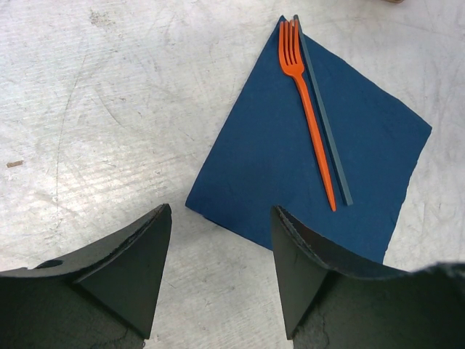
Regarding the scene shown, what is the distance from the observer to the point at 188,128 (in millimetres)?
242

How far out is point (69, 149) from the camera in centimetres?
21.7

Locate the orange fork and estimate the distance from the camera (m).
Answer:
(309, 109), 0.265 m

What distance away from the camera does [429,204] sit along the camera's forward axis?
0.998 feet

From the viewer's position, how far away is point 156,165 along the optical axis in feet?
0.766

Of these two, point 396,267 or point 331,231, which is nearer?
point 331,231

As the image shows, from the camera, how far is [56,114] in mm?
216

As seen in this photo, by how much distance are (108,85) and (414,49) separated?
0.319 metres

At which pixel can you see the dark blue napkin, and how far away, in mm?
(276, 145), 260 mm

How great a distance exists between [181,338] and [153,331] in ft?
0.077

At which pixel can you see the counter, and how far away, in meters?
(110, 109), 0.227 meters

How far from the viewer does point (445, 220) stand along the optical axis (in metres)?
0.309

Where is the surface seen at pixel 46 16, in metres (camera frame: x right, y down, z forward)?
(-0.142, -0.125, 0.218)

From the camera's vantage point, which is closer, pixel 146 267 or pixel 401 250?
pixel 146 267

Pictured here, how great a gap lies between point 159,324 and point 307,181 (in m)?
0.174

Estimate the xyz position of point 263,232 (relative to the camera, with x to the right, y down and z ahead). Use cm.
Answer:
(2.9, 4.8, 25.2)

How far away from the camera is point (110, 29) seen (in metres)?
0.230

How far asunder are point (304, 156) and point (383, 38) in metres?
0.164

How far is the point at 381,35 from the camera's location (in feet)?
0.987

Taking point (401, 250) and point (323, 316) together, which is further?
point (401, 250)
